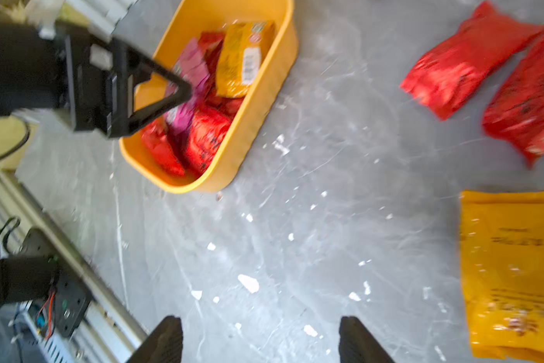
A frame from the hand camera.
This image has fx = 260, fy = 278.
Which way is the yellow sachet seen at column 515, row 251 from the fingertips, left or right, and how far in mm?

right: 181 millimeters

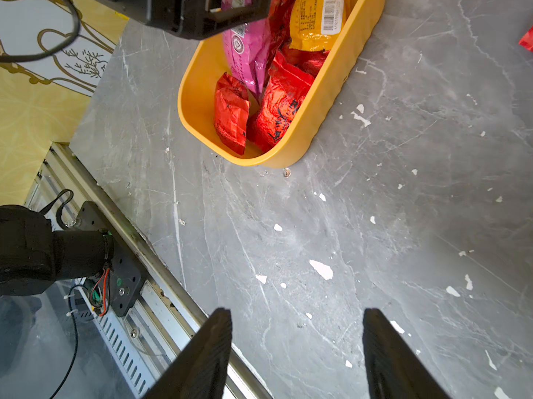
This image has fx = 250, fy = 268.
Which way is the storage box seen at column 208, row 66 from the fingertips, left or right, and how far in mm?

left: 102 millimeters

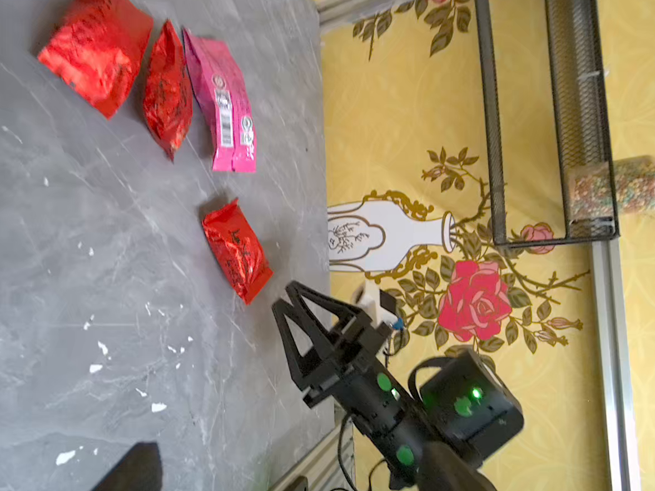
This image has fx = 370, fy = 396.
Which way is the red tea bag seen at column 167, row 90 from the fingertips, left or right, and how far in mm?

left: 92 millimeters

